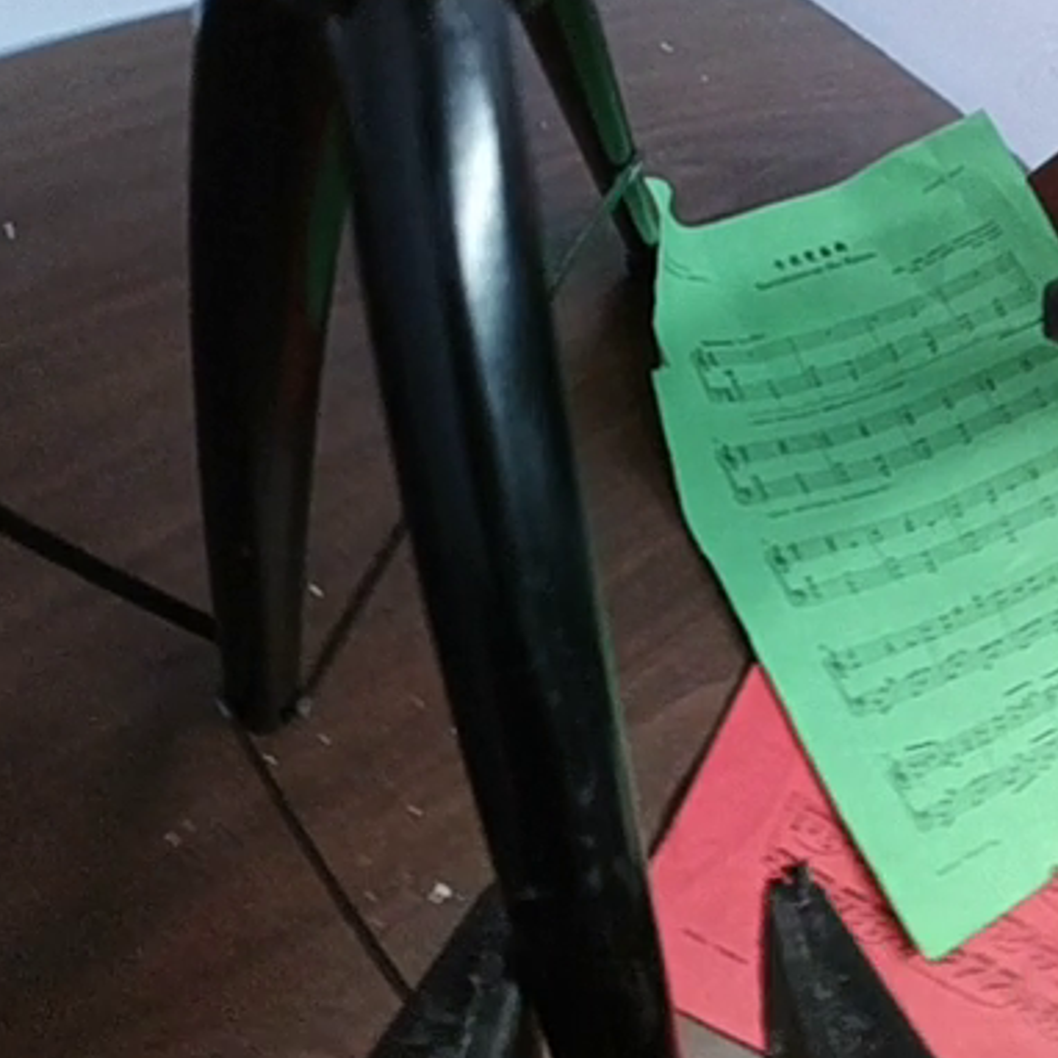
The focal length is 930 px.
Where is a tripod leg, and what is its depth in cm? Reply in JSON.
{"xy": [444, 189], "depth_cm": 5.4}
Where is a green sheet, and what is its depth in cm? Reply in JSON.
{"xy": [931, 508], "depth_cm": 35.0}
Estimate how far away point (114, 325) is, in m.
0.283
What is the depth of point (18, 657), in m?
0.208
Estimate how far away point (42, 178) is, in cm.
31.0
